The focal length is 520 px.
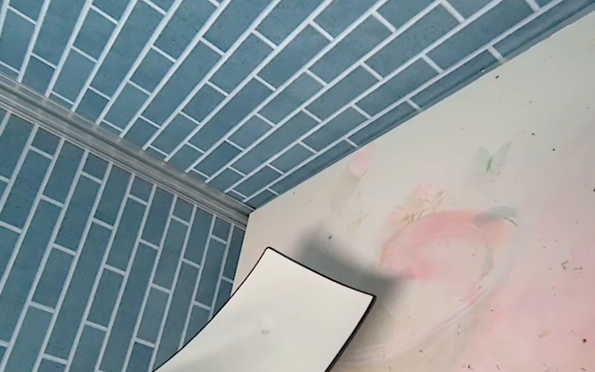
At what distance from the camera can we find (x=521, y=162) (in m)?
0.504

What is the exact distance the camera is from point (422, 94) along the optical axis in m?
0.694

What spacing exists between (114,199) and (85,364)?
10.40 inches

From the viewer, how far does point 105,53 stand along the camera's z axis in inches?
29.63

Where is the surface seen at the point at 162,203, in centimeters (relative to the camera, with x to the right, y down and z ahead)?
(-24.3, 3.6, 95.2)

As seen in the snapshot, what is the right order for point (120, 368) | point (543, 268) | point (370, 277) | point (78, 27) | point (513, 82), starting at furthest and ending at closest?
point (120, 368)
point (78, 27)
point (370, 277)
point (513, 82)
point (543, 268)

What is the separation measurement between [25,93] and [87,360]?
0.405 metres

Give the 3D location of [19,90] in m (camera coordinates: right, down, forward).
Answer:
(-0.434, -0.133, 0.849)

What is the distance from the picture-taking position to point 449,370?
0.459 meters

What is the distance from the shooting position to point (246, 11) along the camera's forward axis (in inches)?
25.37

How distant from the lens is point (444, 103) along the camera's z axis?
0.641 meters

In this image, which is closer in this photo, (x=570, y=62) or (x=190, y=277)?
(x=570, y=62)

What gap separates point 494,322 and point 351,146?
1.356 feet

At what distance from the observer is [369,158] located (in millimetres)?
726

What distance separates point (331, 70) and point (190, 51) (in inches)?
7.41

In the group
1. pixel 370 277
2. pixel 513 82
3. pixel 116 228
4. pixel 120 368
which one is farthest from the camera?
pixel 116 228

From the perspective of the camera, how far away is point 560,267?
41.9cm

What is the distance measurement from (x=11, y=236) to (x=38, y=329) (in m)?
0.137

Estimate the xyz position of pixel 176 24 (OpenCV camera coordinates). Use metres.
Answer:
(-0.150, -0.184, 0.685)

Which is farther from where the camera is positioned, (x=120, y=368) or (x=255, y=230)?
(x=255, y=230)

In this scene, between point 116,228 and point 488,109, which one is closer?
point 488,109

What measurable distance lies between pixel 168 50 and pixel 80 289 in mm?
376

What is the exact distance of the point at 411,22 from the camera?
0.610 metres
